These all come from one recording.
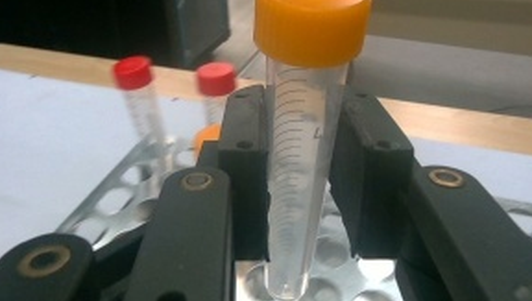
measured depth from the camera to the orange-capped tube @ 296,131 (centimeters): 8
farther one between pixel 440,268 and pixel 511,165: pixel 511,165
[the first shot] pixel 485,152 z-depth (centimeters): 37
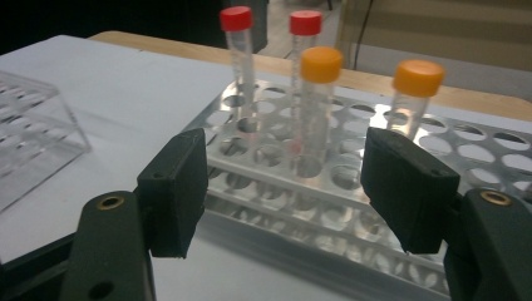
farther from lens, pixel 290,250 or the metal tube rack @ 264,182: pixel 290,250
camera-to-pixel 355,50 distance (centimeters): 144
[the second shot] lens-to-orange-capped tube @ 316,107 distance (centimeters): 15
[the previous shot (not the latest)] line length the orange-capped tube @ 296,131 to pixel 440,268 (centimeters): 4
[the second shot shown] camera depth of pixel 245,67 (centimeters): 21
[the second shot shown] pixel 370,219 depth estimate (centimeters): 15
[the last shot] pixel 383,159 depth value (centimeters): 8
